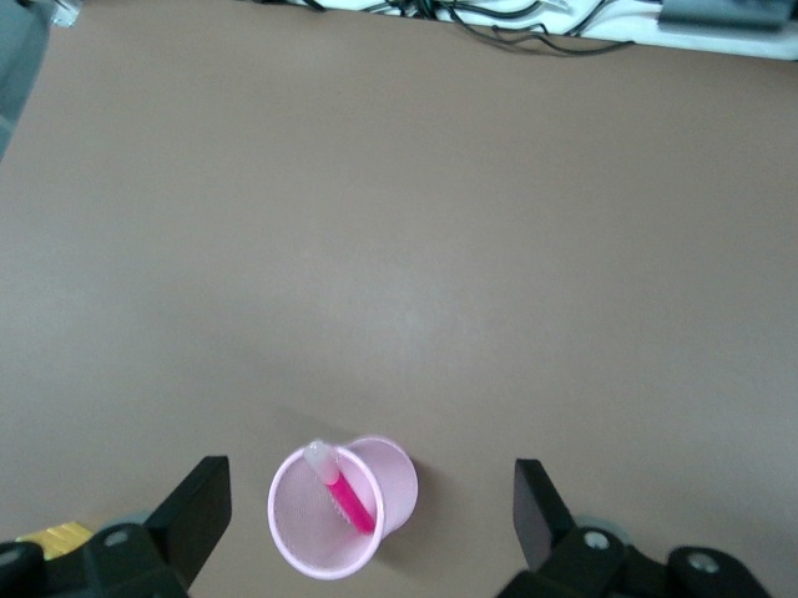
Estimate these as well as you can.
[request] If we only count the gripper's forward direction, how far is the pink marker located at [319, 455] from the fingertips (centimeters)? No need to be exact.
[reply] 16 cm or so.
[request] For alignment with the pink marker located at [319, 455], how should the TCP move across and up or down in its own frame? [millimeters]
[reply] Move the gripper 47 mm left and 56 mm down.
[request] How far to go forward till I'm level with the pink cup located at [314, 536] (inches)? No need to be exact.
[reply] Approx. 8 in.
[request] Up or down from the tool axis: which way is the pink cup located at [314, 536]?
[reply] To aim directly at the pink cup located at [314, 536], the end effector must shift, in its own frame, down.
